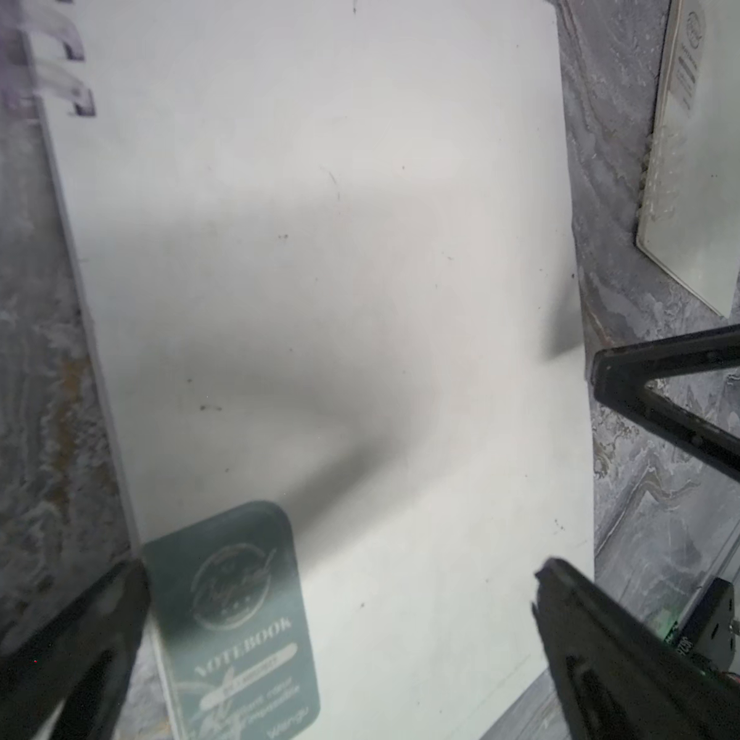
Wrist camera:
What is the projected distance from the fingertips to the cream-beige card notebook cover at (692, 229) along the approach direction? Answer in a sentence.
Depth-wise, along the approach, the cream-beige card notebook cover at (692, 229) lies in front of the fingers by 194 mm.

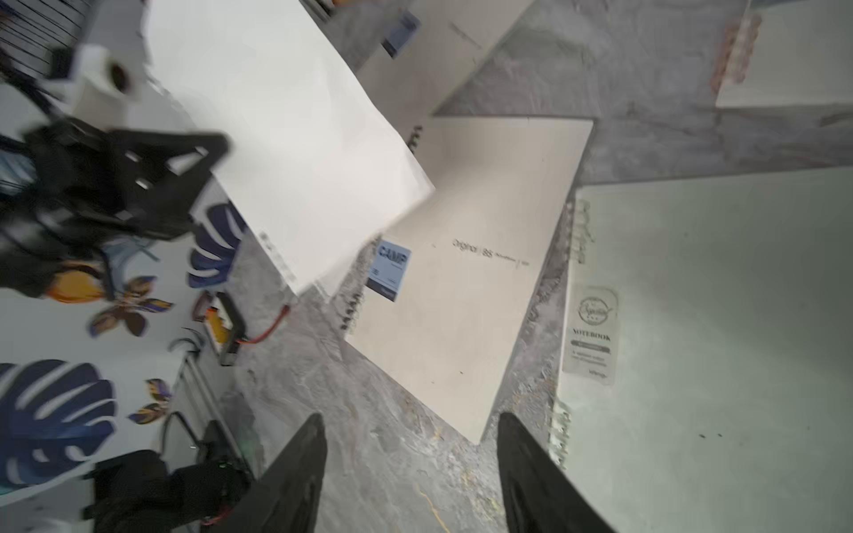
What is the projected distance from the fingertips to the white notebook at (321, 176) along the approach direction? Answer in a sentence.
Depth-wise, along the approach, the white notebook at (321, 176) lies in front of the fingers by 174 mm.

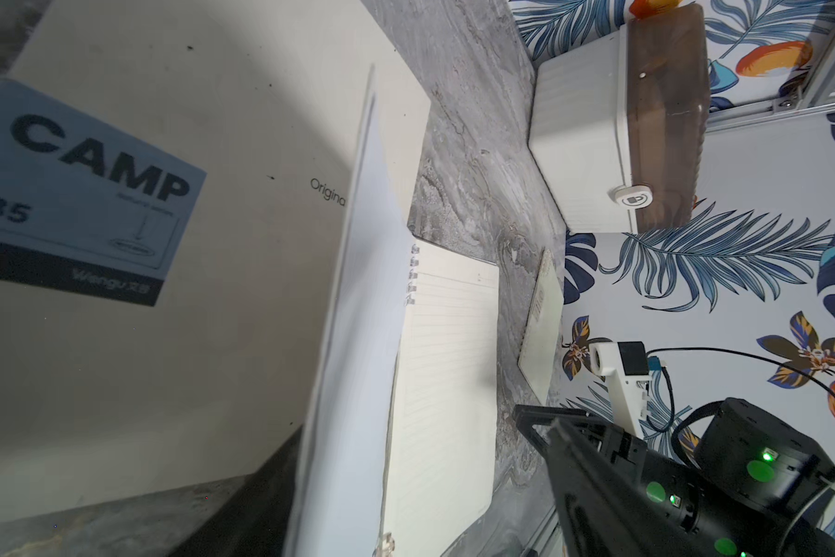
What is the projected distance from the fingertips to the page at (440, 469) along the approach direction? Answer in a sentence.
Depth-wise, along the approach, the page at (440, 469) lies in front of the fingers by 118 mm.

